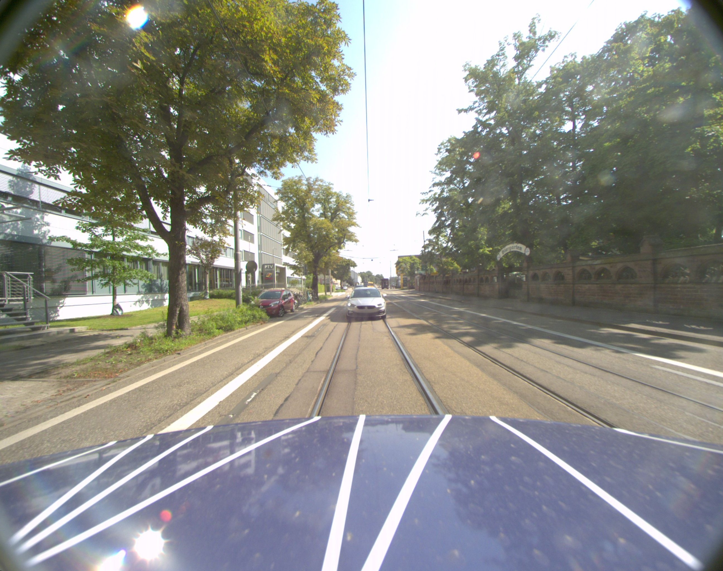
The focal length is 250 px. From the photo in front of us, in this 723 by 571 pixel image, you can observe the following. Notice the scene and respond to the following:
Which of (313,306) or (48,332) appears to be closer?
(48,332)

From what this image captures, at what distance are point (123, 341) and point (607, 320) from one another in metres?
17.1

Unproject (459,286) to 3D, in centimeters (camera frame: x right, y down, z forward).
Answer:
(1066, -21, 2797)

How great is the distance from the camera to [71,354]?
692 centimetres

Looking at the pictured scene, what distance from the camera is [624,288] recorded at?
1011 cm

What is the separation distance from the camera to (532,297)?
51.7 ft

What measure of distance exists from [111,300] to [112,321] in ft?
16.4

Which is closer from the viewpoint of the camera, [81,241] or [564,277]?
[564,277]

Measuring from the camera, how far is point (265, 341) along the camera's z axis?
792cm

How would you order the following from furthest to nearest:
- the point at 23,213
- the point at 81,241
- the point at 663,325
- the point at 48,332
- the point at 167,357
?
the point at 81,241 > the point at 23,213 > the point at 48,332 > the point at 663,325 > the point at 167,357

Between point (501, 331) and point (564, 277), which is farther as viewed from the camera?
point (564, 277)

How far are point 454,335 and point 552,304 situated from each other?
9897 millimetres

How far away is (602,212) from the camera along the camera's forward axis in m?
13.3

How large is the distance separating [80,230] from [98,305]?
5.33 metres

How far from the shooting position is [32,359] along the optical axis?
647 cm

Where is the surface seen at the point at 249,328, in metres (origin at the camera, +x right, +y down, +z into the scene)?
(-4.72, 1.64, 10.53)

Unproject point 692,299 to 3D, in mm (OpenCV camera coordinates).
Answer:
(10399, 367, 8015)

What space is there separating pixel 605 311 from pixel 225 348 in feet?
48.9

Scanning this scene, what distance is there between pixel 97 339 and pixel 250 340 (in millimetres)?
5720

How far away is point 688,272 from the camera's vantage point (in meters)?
8.10

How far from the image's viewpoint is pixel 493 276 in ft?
67.7

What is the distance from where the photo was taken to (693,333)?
6784 mm

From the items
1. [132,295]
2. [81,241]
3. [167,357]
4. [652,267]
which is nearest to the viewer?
[167,357]
